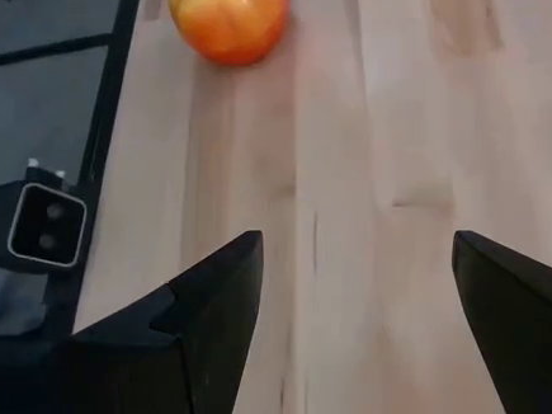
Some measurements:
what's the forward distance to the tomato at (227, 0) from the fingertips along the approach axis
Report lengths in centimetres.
17.1 centimetres

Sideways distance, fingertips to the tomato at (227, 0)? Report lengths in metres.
0.072 metres to the left

